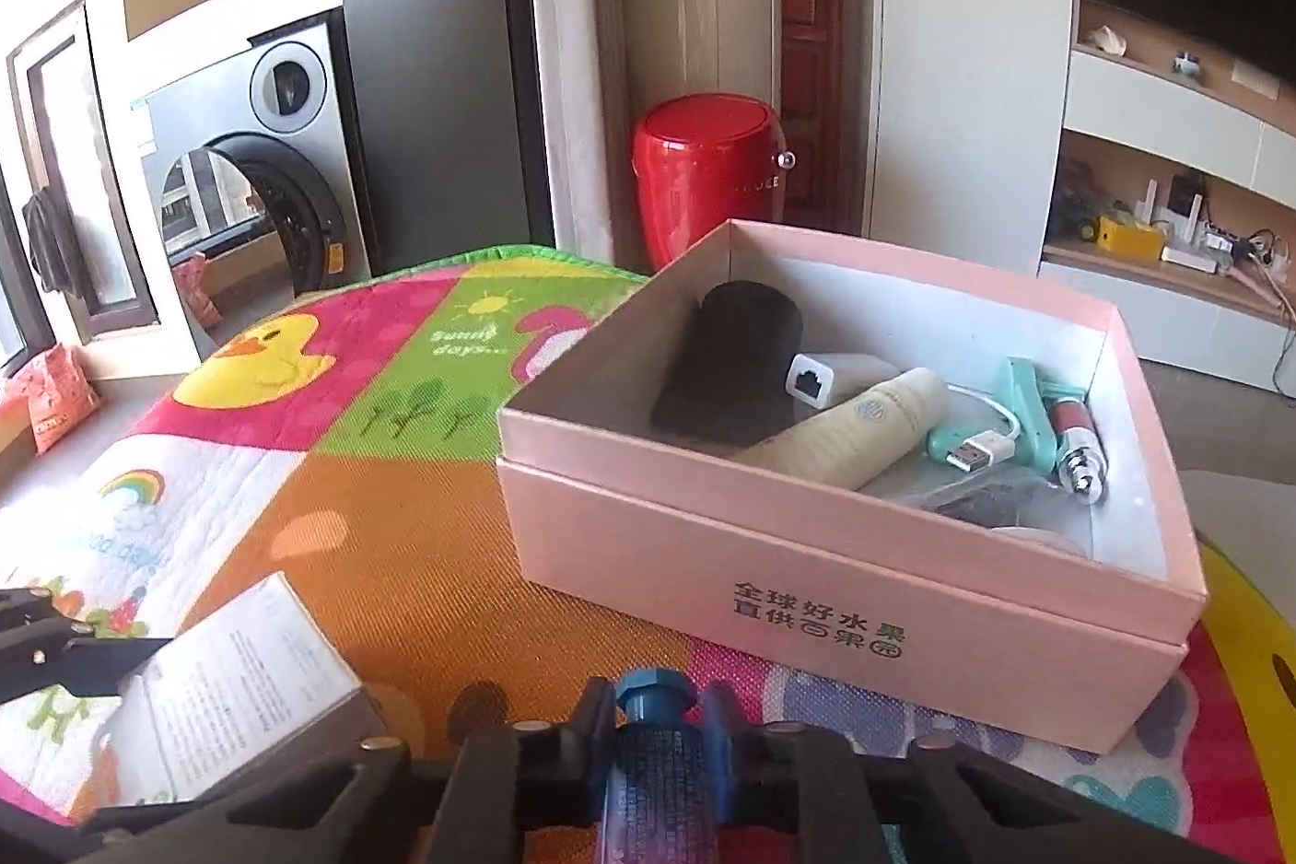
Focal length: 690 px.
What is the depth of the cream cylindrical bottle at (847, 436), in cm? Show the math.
Actual size ≈ 3.2 cm
Edge pixels: (833, 407), (870, 480)
Apparent size = √((870 − 833)² + (480 − 407)²) = 82 px
Distance = focal length × actual size ÷ apparent size = 690 × 3.2 ÷ 82 = 26.9 cm
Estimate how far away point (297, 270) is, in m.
1.092
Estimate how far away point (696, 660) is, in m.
0.206
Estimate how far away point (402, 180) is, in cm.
108.5
